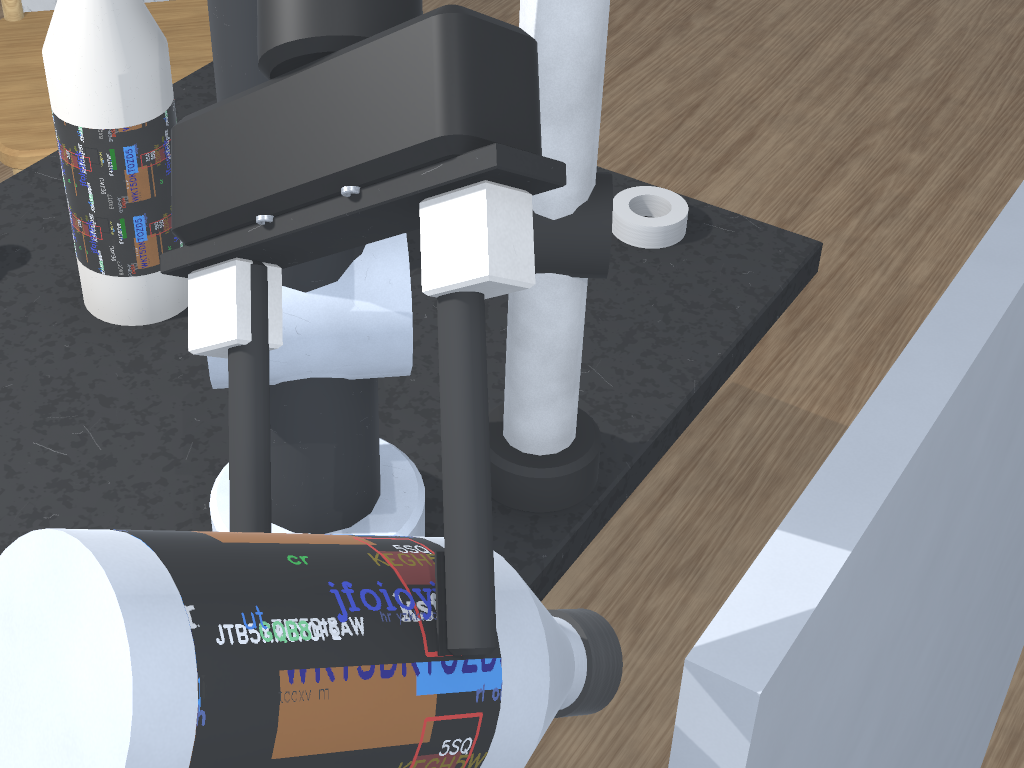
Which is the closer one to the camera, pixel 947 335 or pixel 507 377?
pixel 947 335

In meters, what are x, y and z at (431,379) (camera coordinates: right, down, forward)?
(-0.052, -0.003, 1.013)

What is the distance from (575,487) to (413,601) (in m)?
0.552

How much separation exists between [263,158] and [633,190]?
79.0 centimetres

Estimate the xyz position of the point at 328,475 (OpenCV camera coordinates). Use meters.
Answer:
(-0.097, 0.048, 0.823)

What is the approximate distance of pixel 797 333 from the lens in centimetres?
250.0

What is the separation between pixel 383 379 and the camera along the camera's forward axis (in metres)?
1.012

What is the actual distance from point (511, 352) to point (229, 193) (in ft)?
1.543

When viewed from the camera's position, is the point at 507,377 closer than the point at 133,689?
No

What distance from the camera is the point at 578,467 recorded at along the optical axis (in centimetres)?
90.2

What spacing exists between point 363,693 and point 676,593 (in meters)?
1.730

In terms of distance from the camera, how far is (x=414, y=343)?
1.043 m

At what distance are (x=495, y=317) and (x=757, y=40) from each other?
2.419 m

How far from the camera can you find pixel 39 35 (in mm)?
2224

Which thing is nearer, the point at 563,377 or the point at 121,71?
the point at 563,377

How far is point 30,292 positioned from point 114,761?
82.6 cm

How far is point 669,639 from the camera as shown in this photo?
197.6 centimetres

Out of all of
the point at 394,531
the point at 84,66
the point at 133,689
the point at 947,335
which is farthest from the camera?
the point at 84,66

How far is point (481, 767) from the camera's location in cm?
37.5

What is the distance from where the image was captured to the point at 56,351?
102.3cm

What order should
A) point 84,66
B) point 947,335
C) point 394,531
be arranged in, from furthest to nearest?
point 84,66
point 394,531
point 947,335

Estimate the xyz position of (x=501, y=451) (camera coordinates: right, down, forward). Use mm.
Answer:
(-6, 39, 906)

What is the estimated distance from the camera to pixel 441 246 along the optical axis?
364 millimetres
